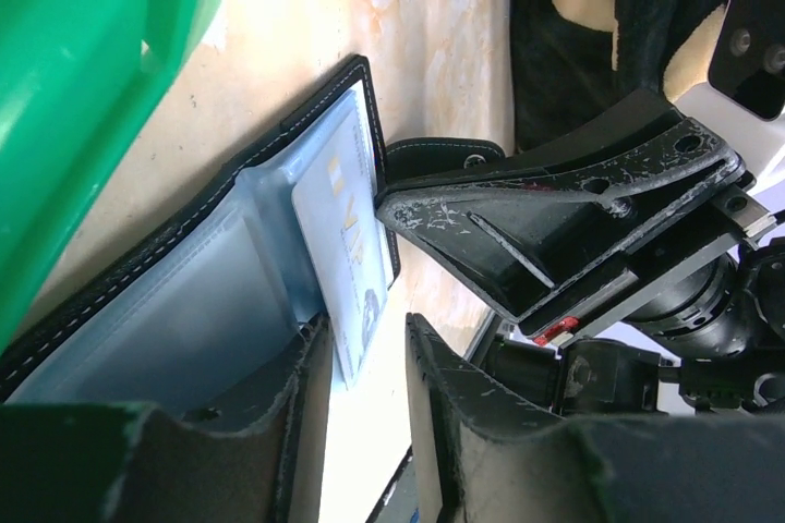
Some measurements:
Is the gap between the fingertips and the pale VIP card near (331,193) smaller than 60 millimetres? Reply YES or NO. YES
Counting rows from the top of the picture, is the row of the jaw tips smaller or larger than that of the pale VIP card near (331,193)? larger
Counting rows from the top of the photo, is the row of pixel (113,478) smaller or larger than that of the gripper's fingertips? larger
